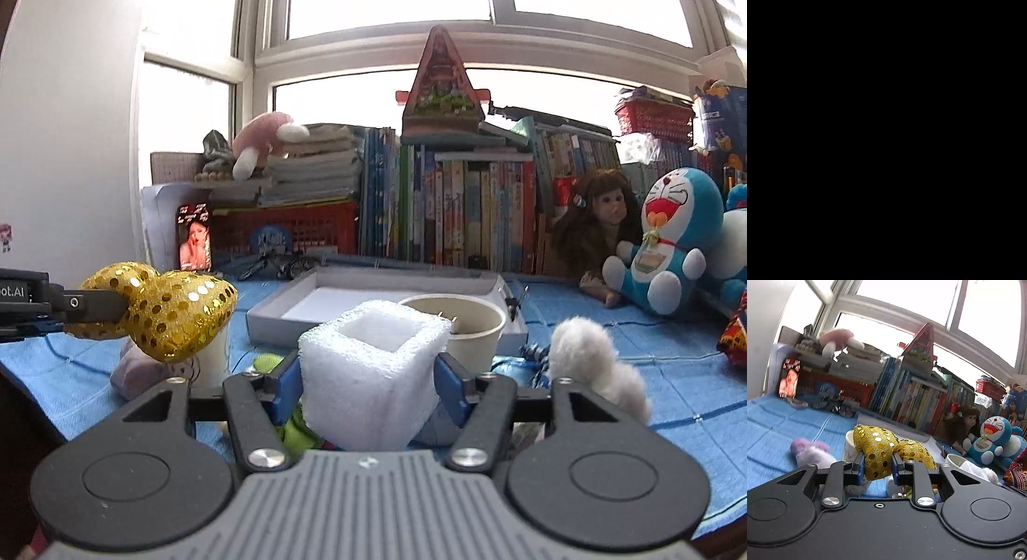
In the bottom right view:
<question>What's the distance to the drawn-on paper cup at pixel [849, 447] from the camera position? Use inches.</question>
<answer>8.8</answer>
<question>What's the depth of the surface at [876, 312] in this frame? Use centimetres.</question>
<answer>77.7</answer>
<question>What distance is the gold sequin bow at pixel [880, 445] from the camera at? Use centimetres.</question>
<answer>14.5</answer>
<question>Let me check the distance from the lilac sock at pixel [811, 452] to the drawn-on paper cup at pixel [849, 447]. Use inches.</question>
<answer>2.5</answer>
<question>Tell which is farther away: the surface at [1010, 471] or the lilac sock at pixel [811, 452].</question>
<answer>surface at [1010, 471]</answer>
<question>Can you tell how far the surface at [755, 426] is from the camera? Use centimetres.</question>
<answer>27.8</answer>
